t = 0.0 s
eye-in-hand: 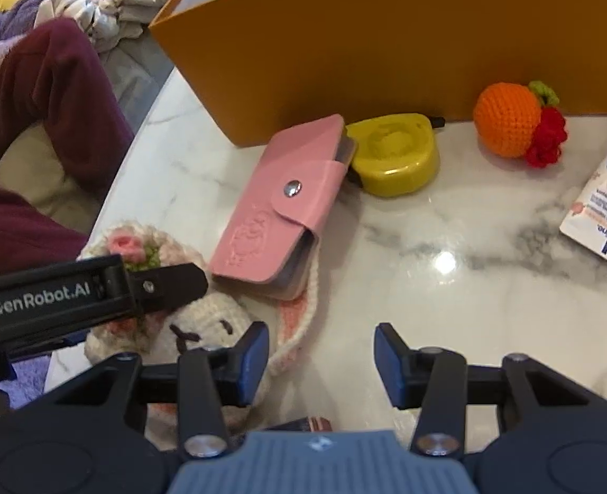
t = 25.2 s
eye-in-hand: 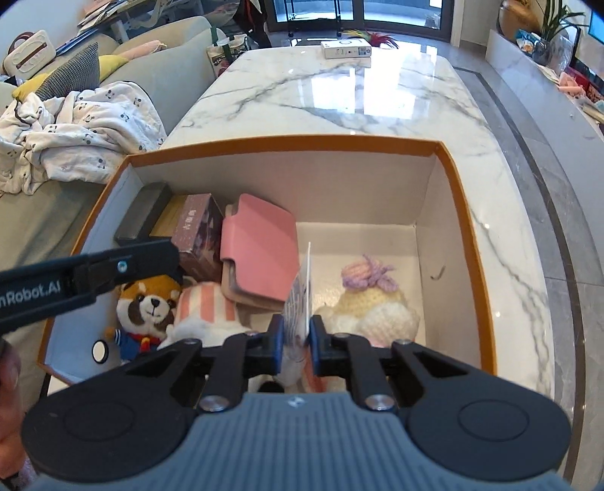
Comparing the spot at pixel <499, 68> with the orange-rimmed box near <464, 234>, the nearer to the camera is the orange-rimmed box near <464, 234>.
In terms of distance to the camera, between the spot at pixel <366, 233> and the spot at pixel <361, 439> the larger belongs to the spot at pixel <366, 233>.
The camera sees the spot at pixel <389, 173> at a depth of 23 cm.
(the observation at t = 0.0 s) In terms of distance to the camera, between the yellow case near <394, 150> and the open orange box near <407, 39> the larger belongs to the yellow case.
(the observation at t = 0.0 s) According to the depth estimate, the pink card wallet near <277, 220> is 20 cm from the camera.
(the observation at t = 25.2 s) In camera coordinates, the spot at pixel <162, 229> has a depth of 24 cm.
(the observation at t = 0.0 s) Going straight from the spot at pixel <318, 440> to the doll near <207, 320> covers 13 cm.
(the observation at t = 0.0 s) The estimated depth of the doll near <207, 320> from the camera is 18 cm.
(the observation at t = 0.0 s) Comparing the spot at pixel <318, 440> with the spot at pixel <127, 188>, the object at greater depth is the spot at pixel <127, 188>.
